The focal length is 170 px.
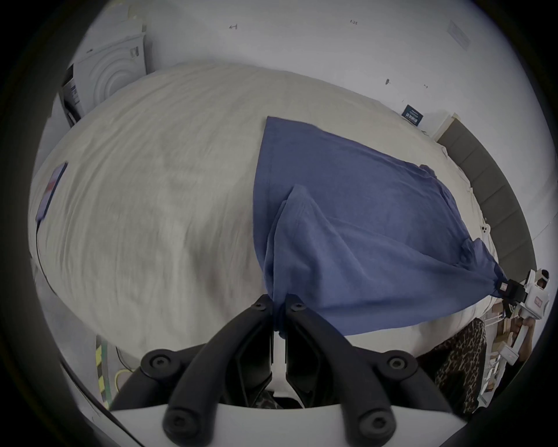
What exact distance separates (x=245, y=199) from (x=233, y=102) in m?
0.283

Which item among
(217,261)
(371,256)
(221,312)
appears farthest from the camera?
(371,256)

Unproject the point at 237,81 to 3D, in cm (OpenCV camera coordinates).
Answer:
(-13.9, -46.8, 39.6)

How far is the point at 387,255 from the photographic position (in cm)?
18.8

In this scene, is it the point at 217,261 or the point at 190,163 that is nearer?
the point at 217,261

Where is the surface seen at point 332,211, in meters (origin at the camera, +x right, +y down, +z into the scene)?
(0.068, -0.016, 0.202)

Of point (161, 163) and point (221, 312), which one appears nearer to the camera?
point (221, 312)

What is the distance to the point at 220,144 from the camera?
0.230 meters

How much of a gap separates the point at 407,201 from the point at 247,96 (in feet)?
1.431

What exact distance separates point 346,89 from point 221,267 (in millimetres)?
1100

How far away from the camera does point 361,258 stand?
180 millimetres

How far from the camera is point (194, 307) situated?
0.129 meters

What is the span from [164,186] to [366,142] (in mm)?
429

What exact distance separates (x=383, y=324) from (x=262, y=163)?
0.268 metres

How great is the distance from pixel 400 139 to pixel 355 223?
515 millimetres

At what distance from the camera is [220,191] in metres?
0.192

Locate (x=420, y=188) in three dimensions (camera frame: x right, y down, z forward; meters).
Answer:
(0.320, -0.081, 0.278)

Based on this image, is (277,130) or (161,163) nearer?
(161,163)

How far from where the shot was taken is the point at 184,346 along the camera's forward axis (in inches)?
4.29

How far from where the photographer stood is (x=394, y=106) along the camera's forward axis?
75.3 centimetres

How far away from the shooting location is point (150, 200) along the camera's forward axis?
0.165m

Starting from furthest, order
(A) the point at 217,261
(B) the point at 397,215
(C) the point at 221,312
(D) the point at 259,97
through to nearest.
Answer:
(D) the point at 259,97, (B) the point at 397,215, (A) the point at 217,261, (C) the point at 221,312

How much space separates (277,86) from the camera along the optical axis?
41.6 cm
